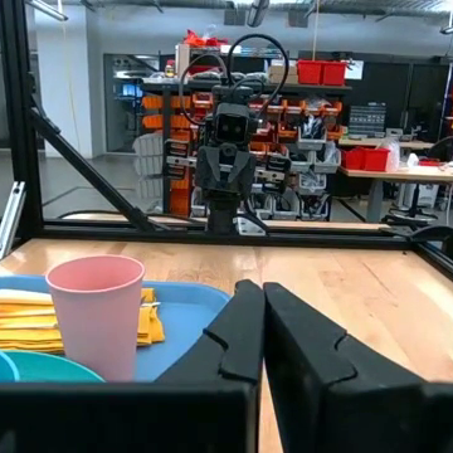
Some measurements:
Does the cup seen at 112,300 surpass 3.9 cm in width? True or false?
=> True
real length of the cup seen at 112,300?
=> around 10.3 cm
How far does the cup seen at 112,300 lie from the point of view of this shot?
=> About 33.6 cm from the camera.
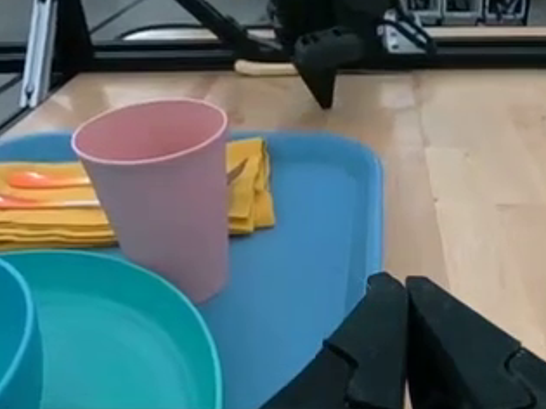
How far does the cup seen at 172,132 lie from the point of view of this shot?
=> About 35.4 cm from the camera.
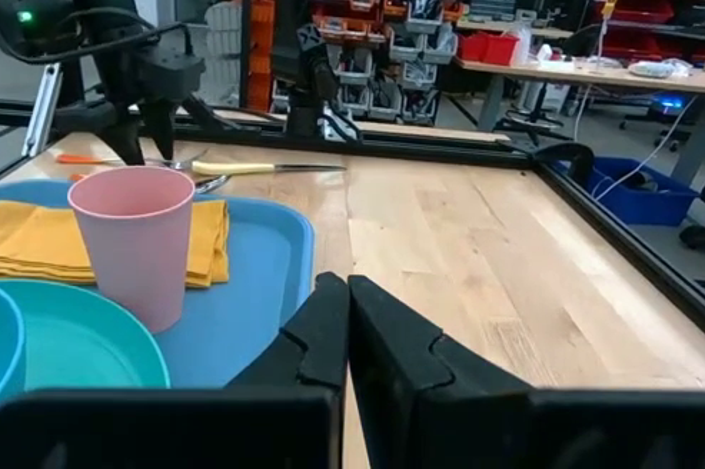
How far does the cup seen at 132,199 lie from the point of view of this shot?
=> About 36.0 cm from the camera.
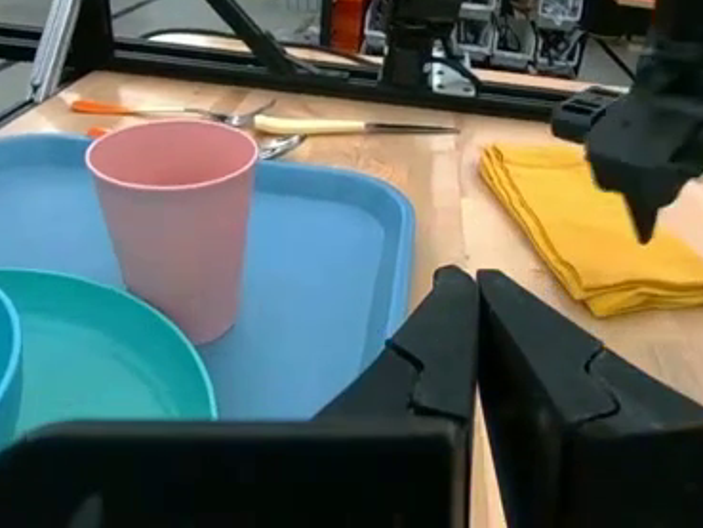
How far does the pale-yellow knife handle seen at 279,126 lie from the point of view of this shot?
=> About 62.1 cm from the camera.
